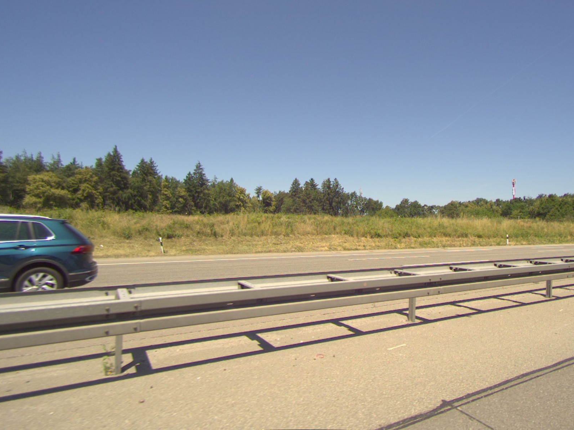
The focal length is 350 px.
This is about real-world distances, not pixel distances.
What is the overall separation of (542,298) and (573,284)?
246 centimetres

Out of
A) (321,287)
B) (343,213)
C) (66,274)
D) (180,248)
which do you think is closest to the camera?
(321,287)

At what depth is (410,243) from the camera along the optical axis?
31085 mm

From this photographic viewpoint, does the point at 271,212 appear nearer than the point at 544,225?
Yes

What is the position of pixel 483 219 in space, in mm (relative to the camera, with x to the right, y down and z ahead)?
(24322, 552, 42069)

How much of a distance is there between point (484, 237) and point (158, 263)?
38716mm

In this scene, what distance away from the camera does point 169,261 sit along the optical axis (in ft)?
26.0

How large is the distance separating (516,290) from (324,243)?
19864 millimetres

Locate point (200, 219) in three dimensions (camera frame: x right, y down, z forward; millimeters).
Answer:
(-6113, 289, 25510)

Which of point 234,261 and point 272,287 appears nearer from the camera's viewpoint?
point 272,287

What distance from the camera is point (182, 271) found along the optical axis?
8.07m

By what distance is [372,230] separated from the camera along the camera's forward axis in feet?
103

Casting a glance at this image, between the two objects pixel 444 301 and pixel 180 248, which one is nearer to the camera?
pixel 444 301

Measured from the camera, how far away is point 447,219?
1512 inches

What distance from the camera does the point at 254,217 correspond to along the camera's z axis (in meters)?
28.0

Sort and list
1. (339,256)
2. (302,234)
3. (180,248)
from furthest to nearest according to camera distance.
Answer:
(302,234)
(339,256)
(180,248)

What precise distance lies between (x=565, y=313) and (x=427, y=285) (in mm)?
2667

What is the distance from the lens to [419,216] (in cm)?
3714

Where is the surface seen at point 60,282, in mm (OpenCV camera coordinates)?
(-4327, 1257, 7079)

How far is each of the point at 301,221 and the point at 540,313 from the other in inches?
931

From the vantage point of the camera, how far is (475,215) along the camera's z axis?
41497 mm

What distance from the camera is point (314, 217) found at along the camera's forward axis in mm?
30425

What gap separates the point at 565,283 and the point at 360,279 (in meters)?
7.13
